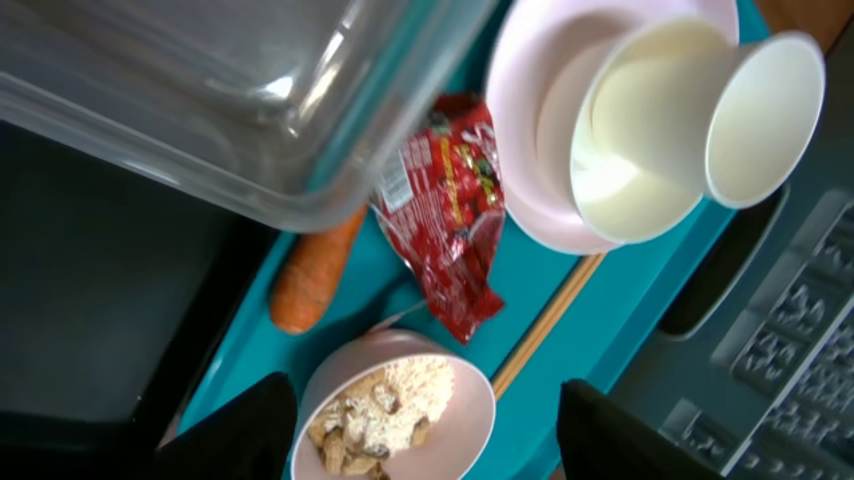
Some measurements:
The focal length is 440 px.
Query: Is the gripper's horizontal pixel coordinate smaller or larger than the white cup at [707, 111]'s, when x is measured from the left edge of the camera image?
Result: smaller
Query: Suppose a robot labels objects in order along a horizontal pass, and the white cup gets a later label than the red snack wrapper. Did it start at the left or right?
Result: left
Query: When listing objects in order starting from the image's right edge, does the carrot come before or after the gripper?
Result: after
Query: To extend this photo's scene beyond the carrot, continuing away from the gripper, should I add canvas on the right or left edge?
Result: left
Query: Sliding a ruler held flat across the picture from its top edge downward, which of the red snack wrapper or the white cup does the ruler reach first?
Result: the white cup
